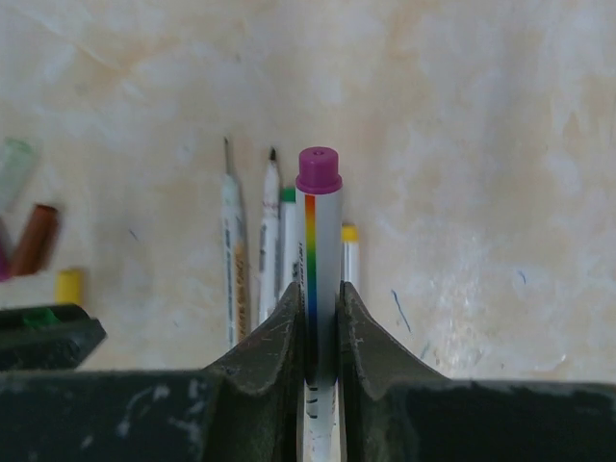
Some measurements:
[request] Please give distance of the yellow cap at 351,235 from the brown cap at 31,254. Roughly is fine. Answer in a sentence.
[reply] The distance is about 175 mm.
[request] Can u tell how long the brown cap at 31,254 is
Roughly is fine. Answer in a sentence.
[reply] I make the brown cap at 31,254 about 42 mm.
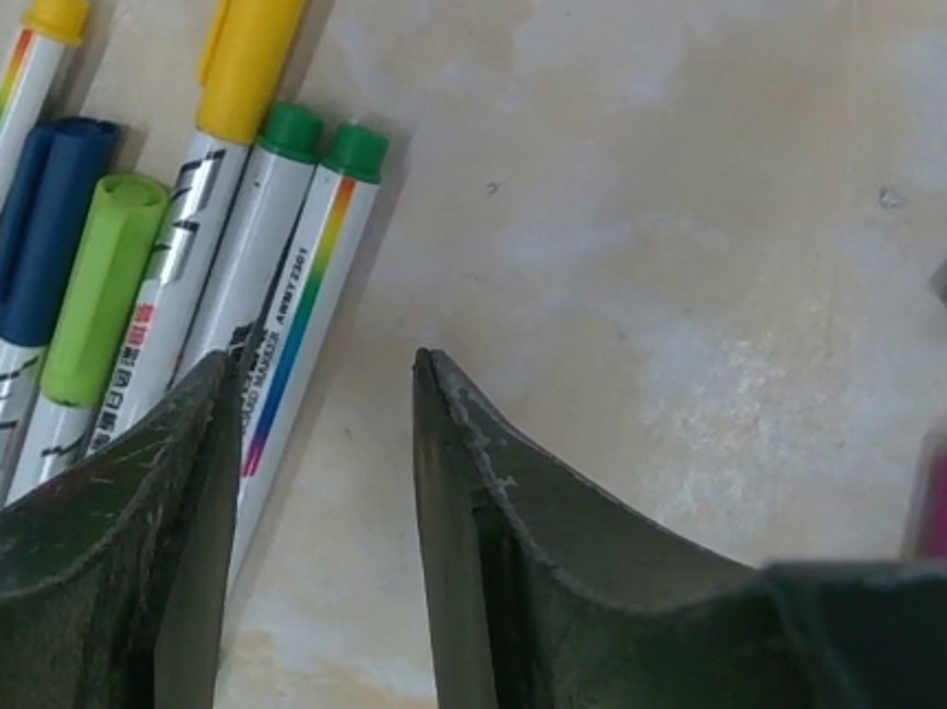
[request] Please give distance of the light green cap at 128,198 from the blue cap at 62,167. Roughly is fine. Answer in a sentence.
[reply] The distance is about 12 mm.
[request] Can u tell how long the blue cap at 62,167 is
Roughly is fine. Answer in a sentence.
[reply] I make the blue cap at 62,167 about 41 mm.
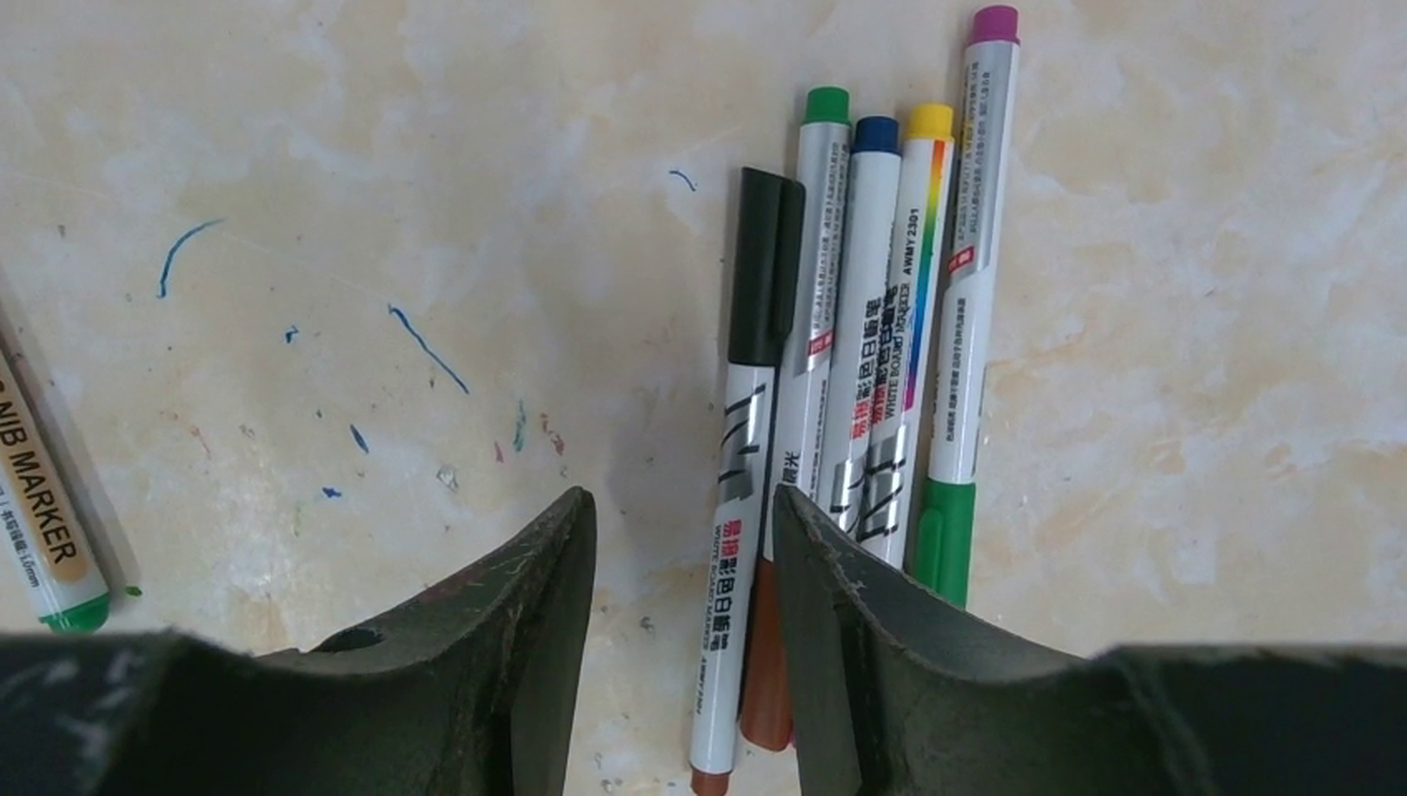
[request] Please give distance of the black cap at 774,194 from the thin white pen barrel at 740,513. Roughly is fine. Answer in a sentence.
[reply] The distance is about 68 mm.
[request] Can u tell how long the black cap at 774,194 is
Roughly is fine. Answer in a sentence.
[reply] I make the black cap at 774,194 about 39 mm.
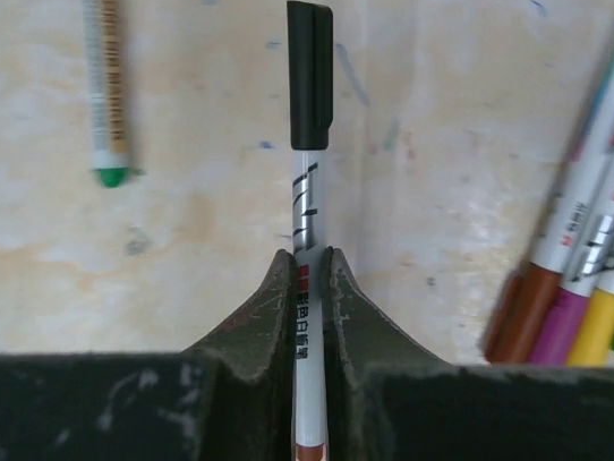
[request] Please give distance of the thin white pen barrel at 559,235 from the black cap at 308,16. Roughly is fine. Answer in a sentence.
[reply] The distance is about 106 mm.
